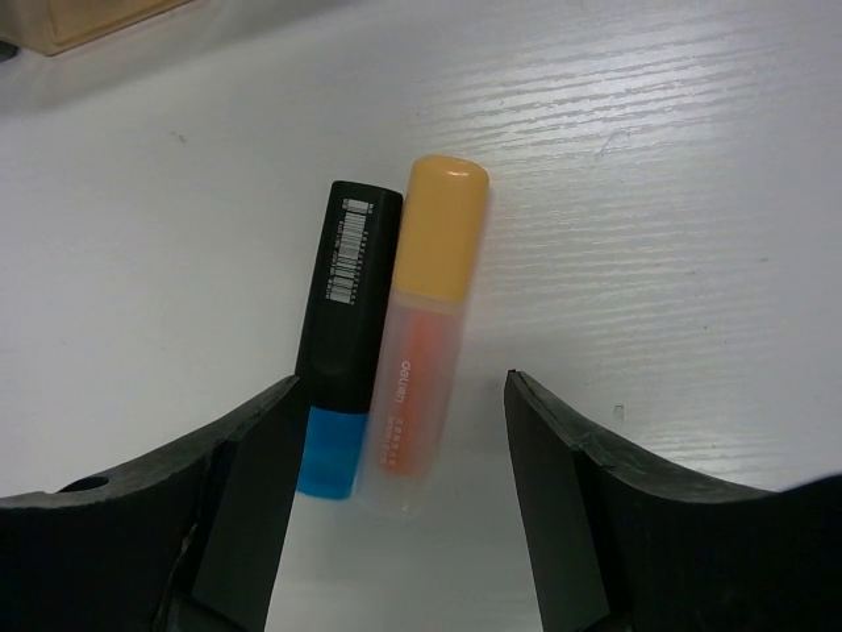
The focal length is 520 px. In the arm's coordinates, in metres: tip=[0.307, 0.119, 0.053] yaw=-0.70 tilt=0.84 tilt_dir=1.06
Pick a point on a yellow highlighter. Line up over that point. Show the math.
Yellow highlighter: pixel (449, 187)
Going straight down, the gripper lands at: (415, 379)
Error right in the picture ≈ 0.012 m
Error up in the picture ≈ 0.057 m
Picture right, in the arm's axes = (cos(yaw), sin(yaw)) = (cos(-0.70), sin(-0.70)) = (0.765, -0.644)
Picture up, in the arm's axes = (-sin(yaw), cos(yaw)) = (0.644, 0.765)
Move = error right × picture right + error up × picture up = 0.012 × (0.765, -0.644) + 0.057 × (0.644, 0.765) = (0.046, 0.036) m
Target = tip + move = (0.307, 0.119) + (0.046, 0.036) = (0.353, 0.155) m
Length of the move = √(0.046² + 0.036²) = 0.058 m
Lined up to begin with (within 0.02 m)? 0.058 ≥ 0.02, so no
